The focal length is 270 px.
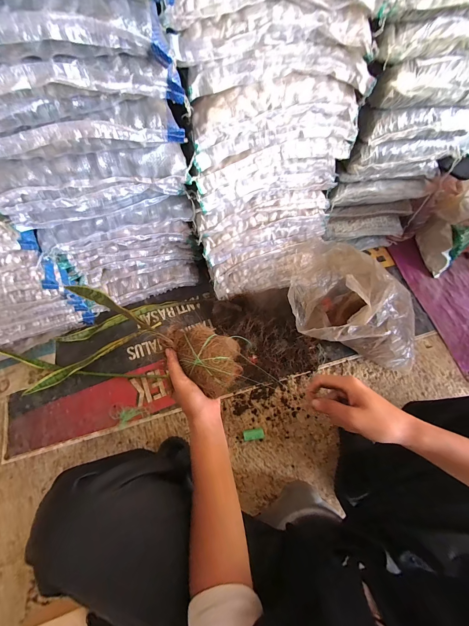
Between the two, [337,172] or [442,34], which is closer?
[442,34]

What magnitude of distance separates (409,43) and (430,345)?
704 millimetres

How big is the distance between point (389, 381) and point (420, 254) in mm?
469

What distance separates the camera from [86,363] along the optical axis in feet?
2.434

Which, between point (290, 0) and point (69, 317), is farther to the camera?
point (69, 317)

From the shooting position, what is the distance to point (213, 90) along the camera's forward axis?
0.436m

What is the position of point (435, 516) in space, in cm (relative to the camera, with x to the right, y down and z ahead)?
(30.5, 30.8, 41.4)

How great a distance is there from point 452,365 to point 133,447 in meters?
0.890

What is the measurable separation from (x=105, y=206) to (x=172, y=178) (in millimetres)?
145

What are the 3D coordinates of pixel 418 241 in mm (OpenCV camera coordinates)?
(626, -241, 929)

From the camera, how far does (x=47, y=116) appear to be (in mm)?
365

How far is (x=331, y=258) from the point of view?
27.89 inches

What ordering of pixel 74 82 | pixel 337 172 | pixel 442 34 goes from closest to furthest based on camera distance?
pixel 74 82
pixel 442 34
pixel 337 172

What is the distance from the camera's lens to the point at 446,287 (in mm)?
880

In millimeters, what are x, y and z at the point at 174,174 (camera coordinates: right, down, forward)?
(-106, -245, 482)

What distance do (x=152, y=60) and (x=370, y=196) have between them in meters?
0.565

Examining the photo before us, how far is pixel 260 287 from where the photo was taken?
0.825 m

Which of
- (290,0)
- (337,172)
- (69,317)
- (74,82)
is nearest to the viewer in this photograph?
(74,82)

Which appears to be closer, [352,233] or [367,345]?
[367,345]

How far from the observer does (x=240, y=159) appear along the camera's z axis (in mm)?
524

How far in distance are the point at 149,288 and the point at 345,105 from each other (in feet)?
2.040

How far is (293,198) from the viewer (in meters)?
0.639

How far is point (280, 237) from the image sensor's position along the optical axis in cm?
70.6
